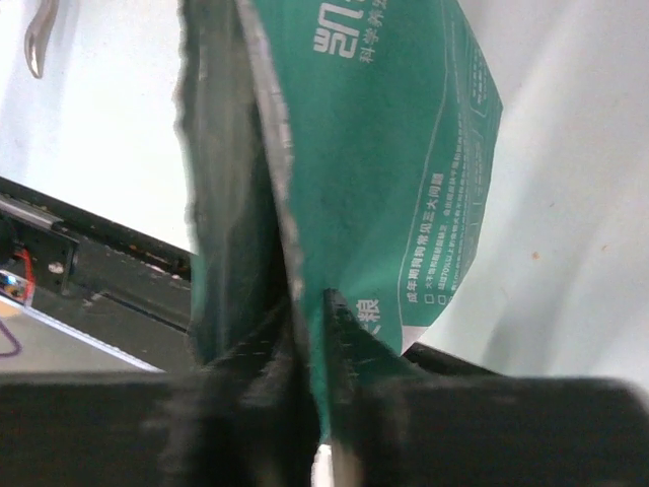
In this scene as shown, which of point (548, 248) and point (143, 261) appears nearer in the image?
point (548, 248)

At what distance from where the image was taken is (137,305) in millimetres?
512

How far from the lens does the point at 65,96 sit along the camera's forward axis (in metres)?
0.493

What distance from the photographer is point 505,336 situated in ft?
1.435

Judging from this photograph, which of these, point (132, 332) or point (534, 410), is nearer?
point (534, 410)

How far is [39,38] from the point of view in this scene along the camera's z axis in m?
0.475

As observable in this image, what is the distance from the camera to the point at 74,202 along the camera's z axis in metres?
0.513

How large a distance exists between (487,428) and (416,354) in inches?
17.65

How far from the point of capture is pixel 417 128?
0.146 meters

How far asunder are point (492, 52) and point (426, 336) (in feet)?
0.918

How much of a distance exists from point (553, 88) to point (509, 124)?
0.046m

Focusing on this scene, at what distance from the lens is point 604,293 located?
0.412 metres

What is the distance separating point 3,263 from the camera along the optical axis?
20.12 inches

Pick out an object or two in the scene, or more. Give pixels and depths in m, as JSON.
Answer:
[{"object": "scoop", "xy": [39, 46], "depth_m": 0.475}]

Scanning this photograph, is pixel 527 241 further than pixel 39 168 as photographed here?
No

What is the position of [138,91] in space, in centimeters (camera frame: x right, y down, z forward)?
(-20.5, -16.7, 47.4)

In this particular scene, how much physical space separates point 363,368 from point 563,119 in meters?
0.402

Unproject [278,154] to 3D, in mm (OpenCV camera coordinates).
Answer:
(-11, -21, 101)
